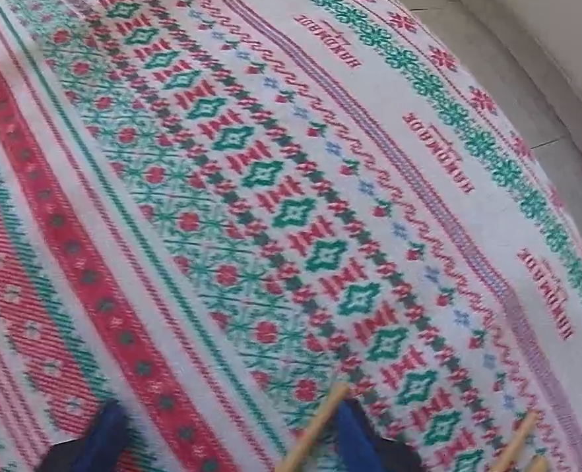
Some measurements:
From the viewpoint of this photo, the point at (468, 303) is 13.4 cm away.
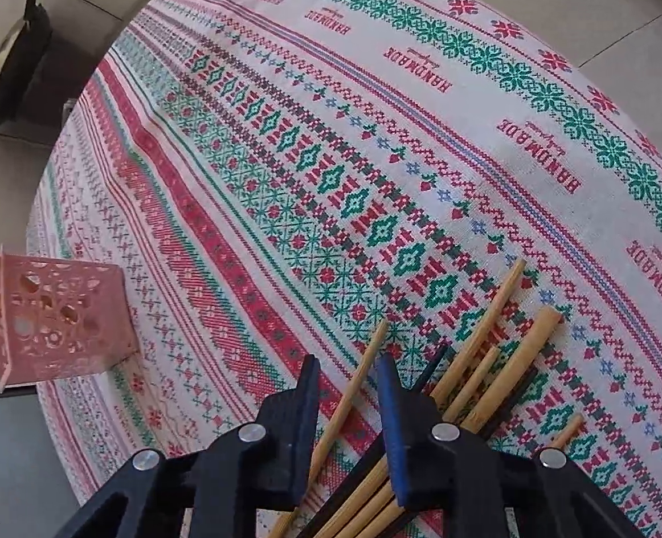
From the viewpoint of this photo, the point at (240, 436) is 7.6 cm away.
